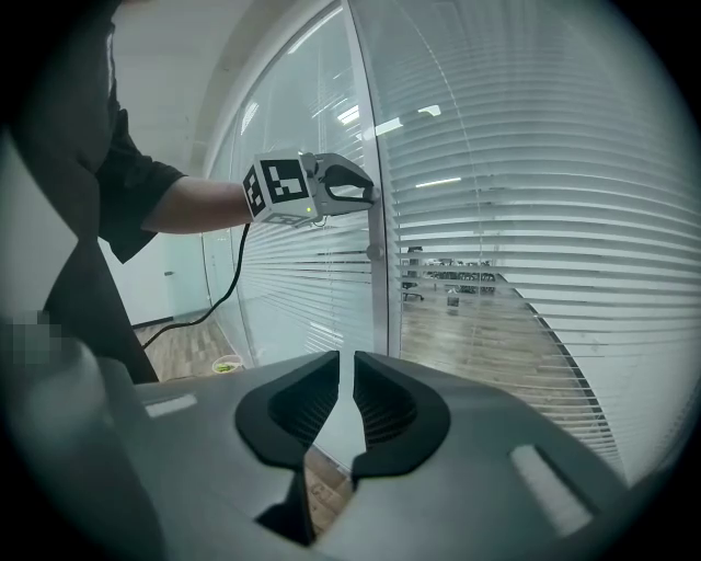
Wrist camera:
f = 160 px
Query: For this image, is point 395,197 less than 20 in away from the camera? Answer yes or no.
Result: Yes.
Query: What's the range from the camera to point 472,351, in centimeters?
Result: About 24.3 cm.
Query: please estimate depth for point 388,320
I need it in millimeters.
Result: About 326 mm.
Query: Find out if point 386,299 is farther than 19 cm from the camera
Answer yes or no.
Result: Yes.
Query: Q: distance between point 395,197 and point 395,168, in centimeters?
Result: About 5.9 cm.
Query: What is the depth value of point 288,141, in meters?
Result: About 0.428 m.
